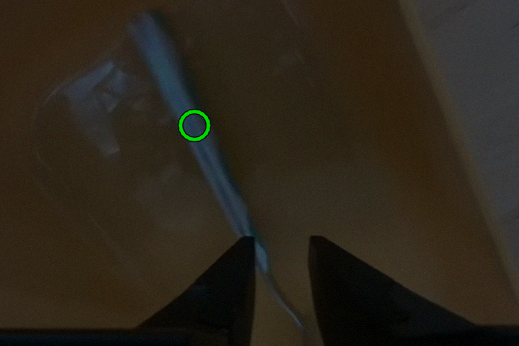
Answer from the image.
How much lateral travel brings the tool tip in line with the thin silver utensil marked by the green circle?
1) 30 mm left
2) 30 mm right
1)
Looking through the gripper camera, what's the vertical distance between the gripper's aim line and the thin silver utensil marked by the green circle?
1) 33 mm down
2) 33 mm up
2)
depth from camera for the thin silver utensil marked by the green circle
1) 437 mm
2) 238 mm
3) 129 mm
3)
